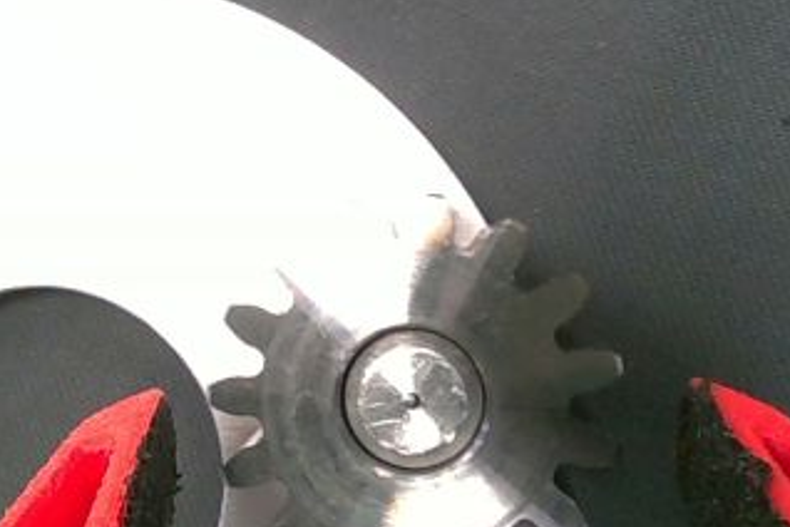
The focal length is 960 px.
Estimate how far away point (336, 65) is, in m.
0.124
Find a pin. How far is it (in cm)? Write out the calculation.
Location: (416, 403)
Edges: (362, 348), (462, 448)
Size in the image = √((462 − 362)² + (448 − 348)²) = 141 px
Real size ≈ 1.4 cm
Depth = focal length × real size ÷ size in the image = 960 × 1.4 ÷ 141 = 9.5 cm
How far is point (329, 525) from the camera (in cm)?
9.5
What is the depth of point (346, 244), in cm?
12.3
